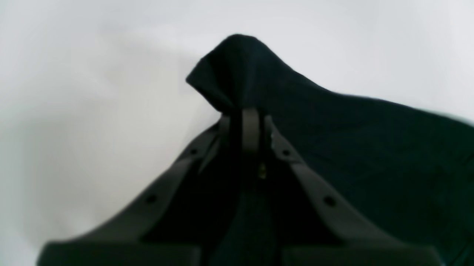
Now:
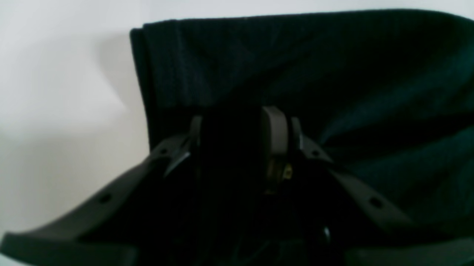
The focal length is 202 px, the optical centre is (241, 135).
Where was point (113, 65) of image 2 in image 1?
out of view
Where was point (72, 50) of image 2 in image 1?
out of view
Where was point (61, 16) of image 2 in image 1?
out of view
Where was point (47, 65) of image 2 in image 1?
out of view
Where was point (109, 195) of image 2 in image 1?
on the gripper
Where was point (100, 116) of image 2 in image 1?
out of view
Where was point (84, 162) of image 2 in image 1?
out of view
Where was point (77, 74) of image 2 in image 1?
out of view
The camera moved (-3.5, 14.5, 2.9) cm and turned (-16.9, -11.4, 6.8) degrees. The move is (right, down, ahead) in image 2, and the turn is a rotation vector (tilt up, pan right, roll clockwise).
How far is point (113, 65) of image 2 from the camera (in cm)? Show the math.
Same point in image 1: out of view, so can't triangulate
Depth by eye: about 12.7 cm
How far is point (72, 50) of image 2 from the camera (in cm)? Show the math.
Same point in image 1: out of view, so can't triangulate
Depth by eye: about 12.7 cm
